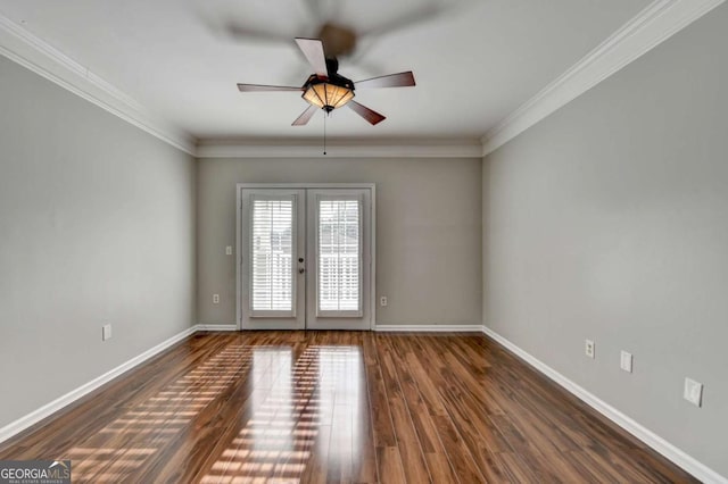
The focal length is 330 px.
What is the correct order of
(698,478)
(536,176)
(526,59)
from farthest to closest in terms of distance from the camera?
(536,176)
(526,59)
(698,478)

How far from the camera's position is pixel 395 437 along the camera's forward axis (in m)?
2.14

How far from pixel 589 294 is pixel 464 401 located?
130 centimetres

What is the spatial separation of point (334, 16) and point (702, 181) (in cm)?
231

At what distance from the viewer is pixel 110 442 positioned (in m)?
2.10

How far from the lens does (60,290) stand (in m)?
2.55

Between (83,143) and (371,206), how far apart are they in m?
3.12

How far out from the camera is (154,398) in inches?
106

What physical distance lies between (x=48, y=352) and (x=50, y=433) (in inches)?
22.2

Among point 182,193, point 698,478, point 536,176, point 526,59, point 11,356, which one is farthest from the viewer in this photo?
point 182,193

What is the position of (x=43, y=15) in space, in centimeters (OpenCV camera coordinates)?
(-200, -141, 209)

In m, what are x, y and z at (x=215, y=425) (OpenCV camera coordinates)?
(-1.02, 1.26, 2.29)

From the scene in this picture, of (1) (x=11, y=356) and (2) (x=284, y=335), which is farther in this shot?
(2) (x=284, y=335)

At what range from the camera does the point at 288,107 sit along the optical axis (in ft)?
11.6

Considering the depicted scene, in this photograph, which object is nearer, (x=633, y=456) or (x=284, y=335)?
(x=633, y=456)

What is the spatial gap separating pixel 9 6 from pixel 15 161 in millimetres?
928

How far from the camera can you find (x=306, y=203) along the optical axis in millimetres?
4723

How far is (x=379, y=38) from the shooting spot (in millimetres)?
2334

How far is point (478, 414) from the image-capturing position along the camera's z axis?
8.04 ft

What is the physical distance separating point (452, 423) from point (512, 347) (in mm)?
1901

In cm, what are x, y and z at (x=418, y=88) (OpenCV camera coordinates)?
(50, -143, 310)

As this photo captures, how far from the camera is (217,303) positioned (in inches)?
186

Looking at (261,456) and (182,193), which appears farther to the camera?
(182,193)
